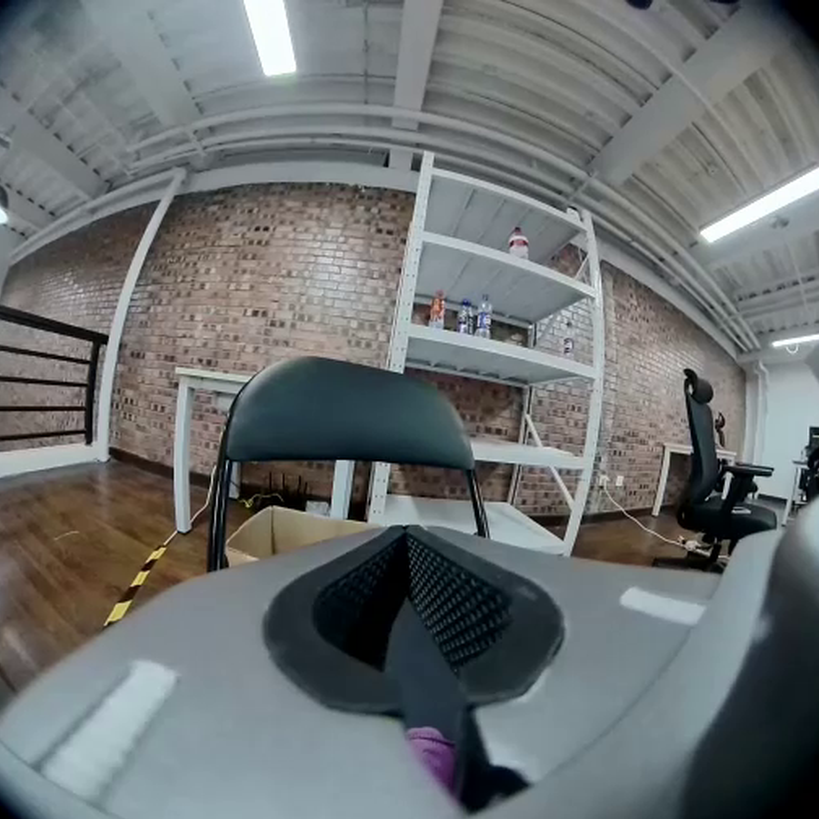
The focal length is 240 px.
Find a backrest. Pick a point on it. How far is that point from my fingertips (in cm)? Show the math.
Where the fingertips would meet: pixel (415, 523), depth ≈ 11.0 cm
Backrest: pixel (342, 415), depth ≈ 39.2 cm
Forward = object depth − fingertip depth = 39.2 − 11.0 = 28.2 cm
Right of the fingertips ≈ -10.0 cm
Down from the fingertips ≈ -4.7 cm
Straight-line distance = √(forward² + right² + down²) = √(28.2² + (-10.0)² + (-4.7)²) = 30.3 cm
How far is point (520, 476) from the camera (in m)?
1.571
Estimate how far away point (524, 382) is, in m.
1.526
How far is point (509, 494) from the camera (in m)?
1.549
